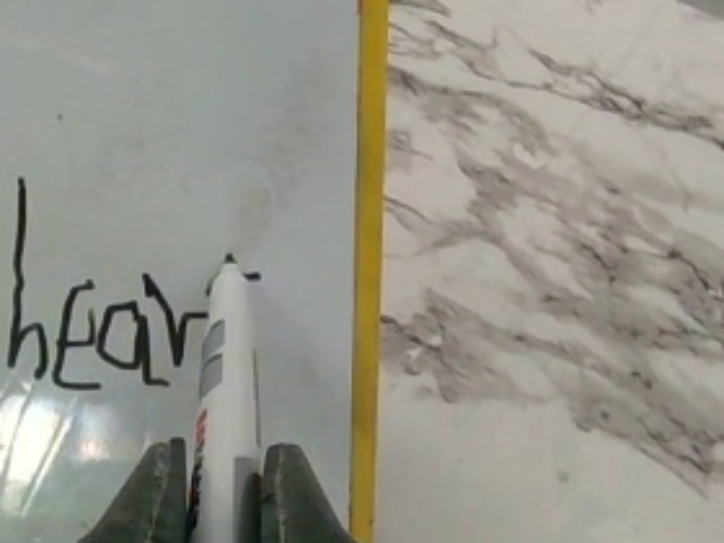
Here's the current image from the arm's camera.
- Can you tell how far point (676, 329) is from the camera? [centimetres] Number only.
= 37.2
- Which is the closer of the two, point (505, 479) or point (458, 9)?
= point (505, 479)
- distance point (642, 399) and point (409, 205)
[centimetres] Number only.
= 11.2
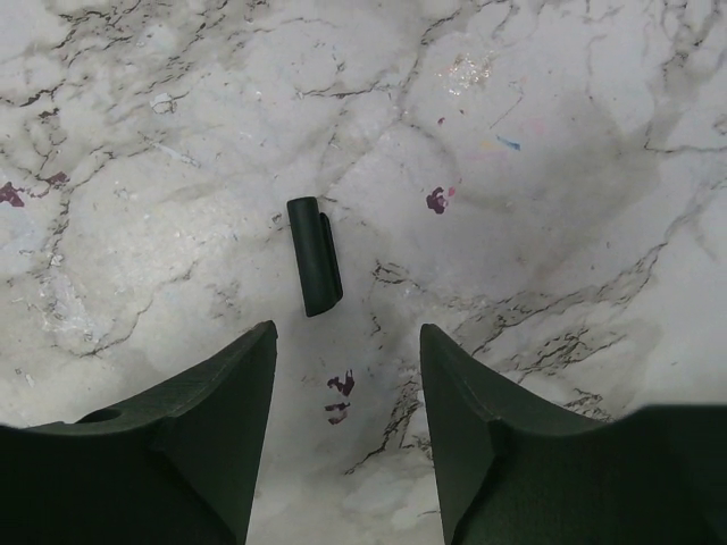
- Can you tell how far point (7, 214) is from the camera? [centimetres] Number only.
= 15.4
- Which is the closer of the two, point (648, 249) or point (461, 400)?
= point (461, 400)
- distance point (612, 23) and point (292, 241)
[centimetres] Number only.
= 15.1
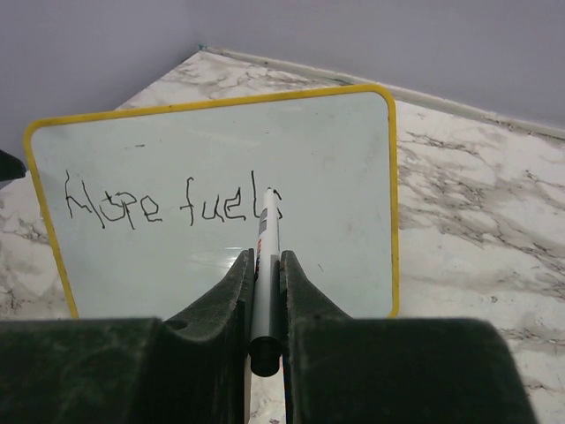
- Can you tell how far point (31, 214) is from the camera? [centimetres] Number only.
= 46.7
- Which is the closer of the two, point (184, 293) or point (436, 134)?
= point (184, 293)
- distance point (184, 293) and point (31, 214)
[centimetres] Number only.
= 31.2
